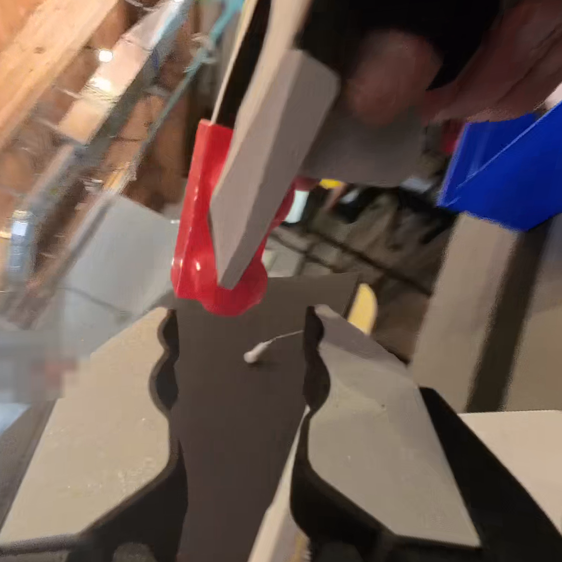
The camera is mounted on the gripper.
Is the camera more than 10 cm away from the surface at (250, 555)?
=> Yes
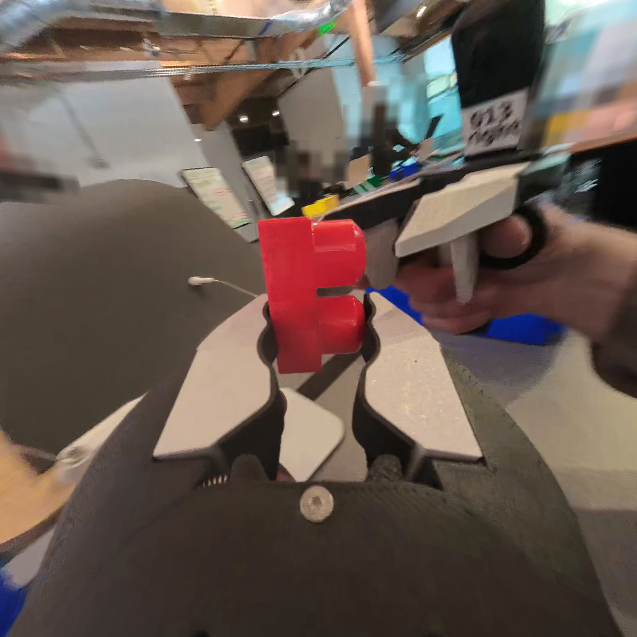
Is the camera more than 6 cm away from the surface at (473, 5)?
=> Yes
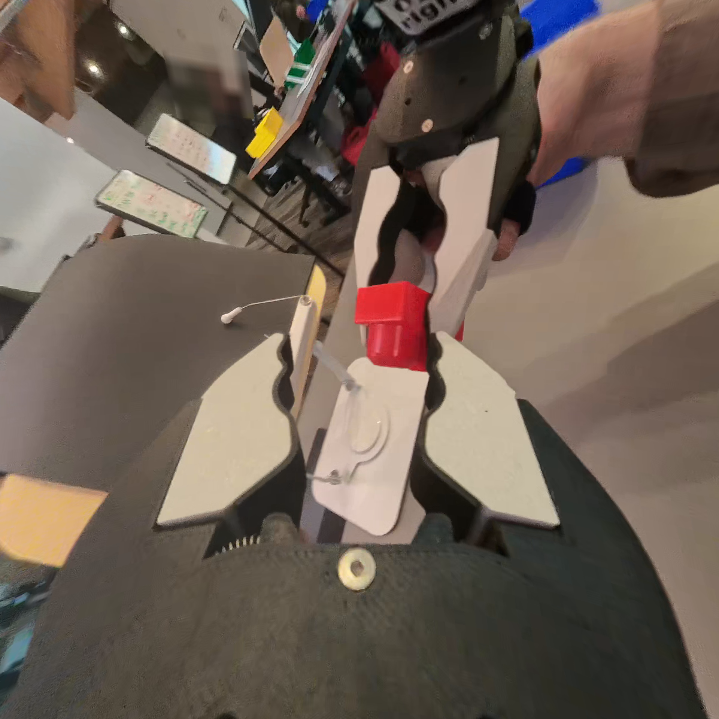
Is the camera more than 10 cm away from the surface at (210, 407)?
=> No
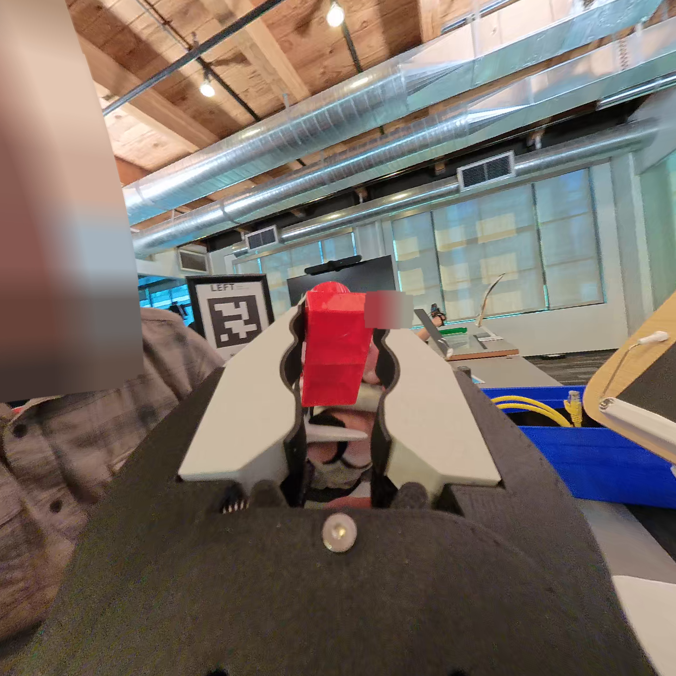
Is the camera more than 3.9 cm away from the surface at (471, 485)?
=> Yes
